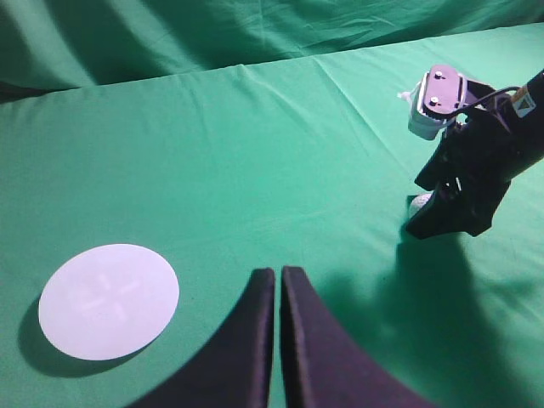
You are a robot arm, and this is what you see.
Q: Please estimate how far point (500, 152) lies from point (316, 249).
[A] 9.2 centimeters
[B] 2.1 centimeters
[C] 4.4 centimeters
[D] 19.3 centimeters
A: D
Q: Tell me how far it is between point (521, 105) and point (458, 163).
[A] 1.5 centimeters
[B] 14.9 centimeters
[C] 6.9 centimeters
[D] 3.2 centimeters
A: C
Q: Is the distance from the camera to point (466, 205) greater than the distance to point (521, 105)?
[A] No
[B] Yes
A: B
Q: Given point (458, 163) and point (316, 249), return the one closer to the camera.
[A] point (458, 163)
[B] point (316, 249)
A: A
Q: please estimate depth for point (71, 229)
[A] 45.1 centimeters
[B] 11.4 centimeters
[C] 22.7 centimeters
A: A
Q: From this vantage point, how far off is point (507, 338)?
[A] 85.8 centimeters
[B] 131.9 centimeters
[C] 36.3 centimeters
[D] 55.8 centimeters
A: C
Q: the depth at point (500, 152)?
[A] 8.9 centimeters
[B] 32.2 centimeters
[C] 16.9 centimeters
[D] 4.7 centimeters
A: B
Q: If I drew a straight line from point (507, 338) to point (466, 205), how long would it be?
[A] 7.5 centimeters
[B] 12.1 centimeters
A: B
